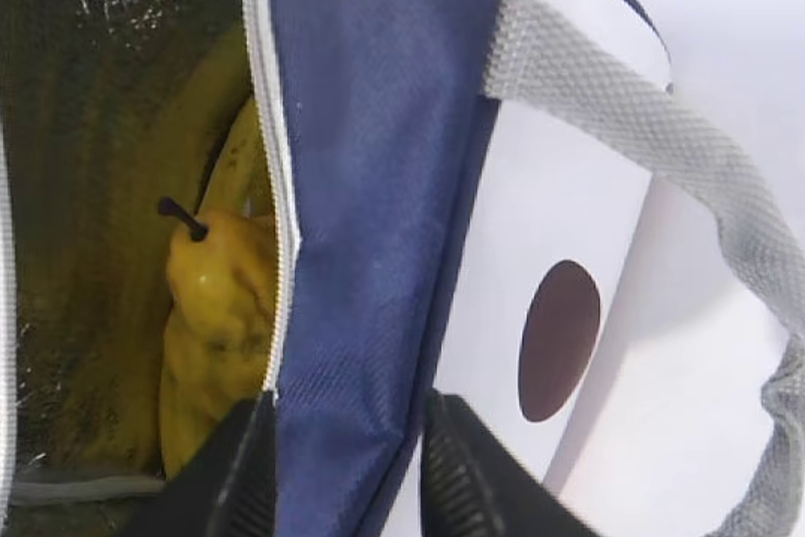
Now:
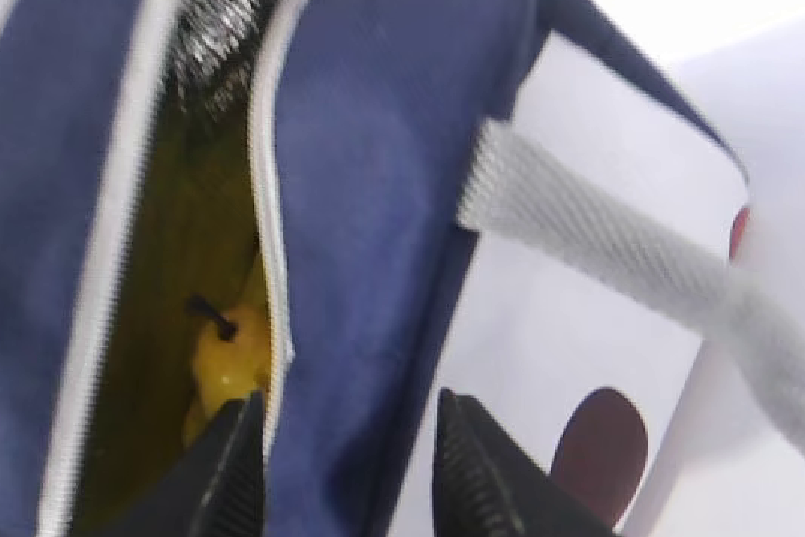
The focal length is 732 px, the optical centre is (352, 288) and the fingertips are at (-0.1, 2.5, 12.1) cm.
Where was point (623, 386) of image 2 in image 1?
[580, 257]
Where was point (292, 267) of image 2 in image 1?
[297, 153]
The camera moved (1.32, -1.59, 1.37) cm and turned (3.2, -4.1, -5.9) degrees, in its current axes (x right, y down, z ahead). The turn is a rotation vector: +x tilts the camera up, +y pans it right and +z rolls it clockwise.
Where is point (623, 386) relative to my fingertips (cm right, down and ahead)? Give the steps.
Same point in image 1: (580, 257)
Lens distortion: small
With the camera's turn undone = (580, 257) rotated by (-3.2, 4.1, 5.9) degrees = (639, 325)
Disparity in y = 325 − 386 = -61 px
Pixels from centre = 325 − 288 = 37 px
Depth = (focal length × move down − pixels from centre × move ahead) / disparity = (732 × (-1.59) − 37 × 1.37) / (-61) = (-1163.88 − 50.69) / (-61) = -1214.57 / (-61) = 19.9 cm
Right of the camera = (x − centre x) × depth / focal length = (623 − 352) × 19.9 / 732 = 7.4 cm
Down from the camera = (y − centre y) × depth / focal length = (386 − 288) × 19.9 / 732 = 2.7 cm
Offset = (right, down, depth) − fingertips = (7.4, 2.7, 19.9) − (-0.1, 2.5, 12.1) = (7.5, 0.2, 7.8) cm
Between the fingers? no
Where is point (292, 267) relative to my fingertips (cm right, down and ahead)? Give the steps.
Same point in image 1: (297, 153)
Lens distortion: small
With the camera's turn undone = (297, 153) rotated by (-3.2, 4.1, 5.9) degrees = (362, 193)
Disparity in y = 193 − 267 = -74 px
Pixels from centre = 193 − 288 = -95 px
Depth = (focal length × move down − pixels from centre × move ahead) / disparity = (732 × (-1.59) − (-95) × 1.37) / (-74) = (-1163.88 − (-130.15)) / (-74) = -1033.73 / (-74) = 14.0 cm
Right of the camera = (x − centre x) × depth / focal length = (292 − 352) × 14.0 / 732 = -1.1 cm
Down from the camera = (y − centre y) × depth / focal length = (267 − 288) × 14.0 / 732 = -0.4 cm
Offset = (right, down, depth) − fingertips = (-1.1, -0.4, 14.0) − (-0.1, 2.5, 12.1) = (-1.0, -2.9, 1.9) cm
Between the fingers? no
